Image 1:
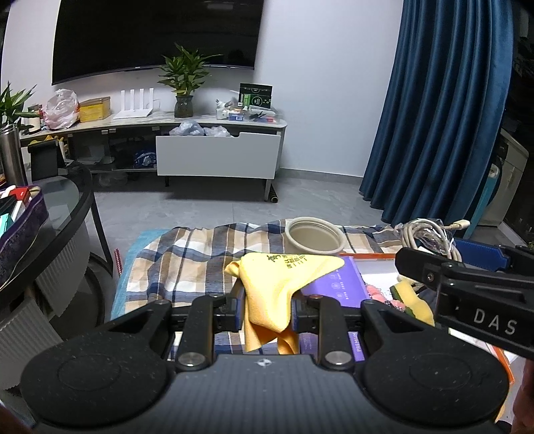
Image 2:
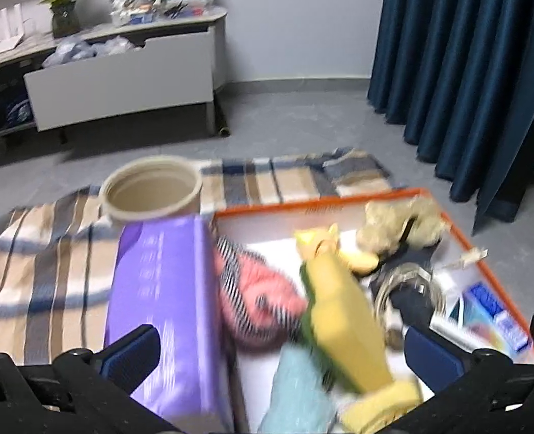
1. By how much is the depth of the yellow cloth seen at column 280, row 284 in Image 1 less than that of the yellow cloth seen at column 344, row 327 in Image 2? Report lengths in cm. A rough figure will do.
9 cm.
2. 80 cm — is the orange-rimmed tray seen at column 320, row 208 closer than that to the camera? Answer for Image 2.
Yes.
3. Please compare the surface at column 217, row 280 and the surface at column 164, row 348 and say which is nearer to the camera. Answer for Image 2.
The surface at column 164, row 348.
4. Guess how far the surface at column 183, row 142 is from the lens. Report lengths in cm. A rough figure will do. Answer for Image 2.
140 cm.
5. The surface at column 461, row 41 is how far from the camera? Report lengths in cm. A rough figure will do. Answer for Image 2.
100 cm.
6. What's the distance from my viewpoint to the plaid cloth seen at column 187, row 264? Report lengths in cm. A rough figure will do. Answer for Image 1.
41 cm.
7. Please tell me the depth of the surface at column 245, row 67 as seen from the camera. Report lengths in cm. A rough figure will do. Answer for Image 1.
129 cm.
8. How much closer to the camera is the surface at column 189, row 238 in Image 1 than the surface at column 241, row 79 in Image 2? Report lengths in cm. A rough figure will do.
126 cm.
